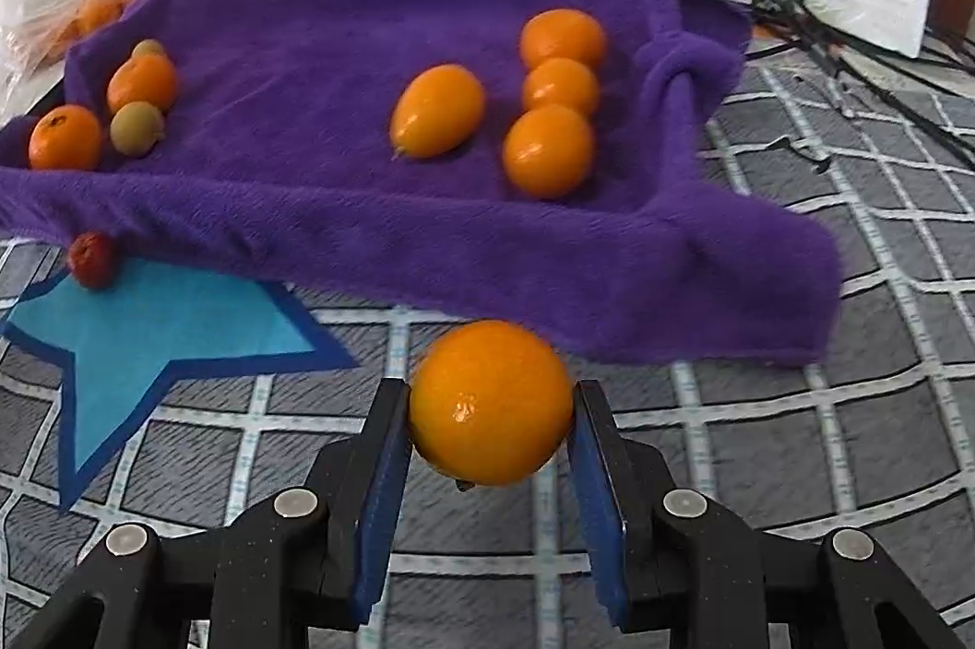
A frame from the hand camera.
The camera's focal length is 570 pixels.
To pick up the orange located at (491, 391), how wide is it across? Reply in plain English.
Maybe 1.2 inches.
Now find how far the orange located at (491, 391) is from the blue star located at (168, 324). Reply in plain English.
It comes to 5.5 inches.
